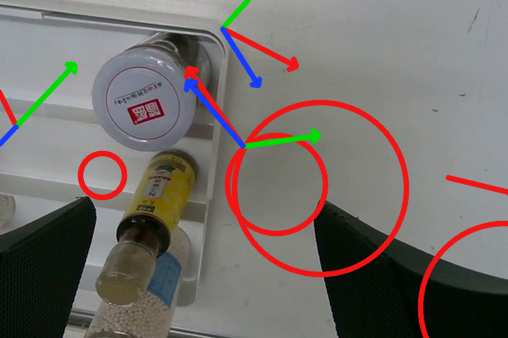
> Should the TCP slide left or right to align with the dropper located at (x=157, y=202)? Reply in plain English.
Left, I think.
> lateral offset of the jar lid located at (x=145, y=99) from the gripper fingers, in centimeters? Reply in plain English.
My estimate is 3.7 cm to the left.
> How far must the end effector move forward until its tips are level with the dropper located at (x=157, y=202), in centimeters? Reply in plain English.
Looks like 6.2 cm.
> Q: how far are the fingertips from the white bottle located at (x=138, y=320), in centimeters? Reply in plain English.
Approximately 16.0 cm.
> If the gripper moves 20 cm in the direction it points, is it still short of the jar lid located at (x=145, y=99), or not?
nope
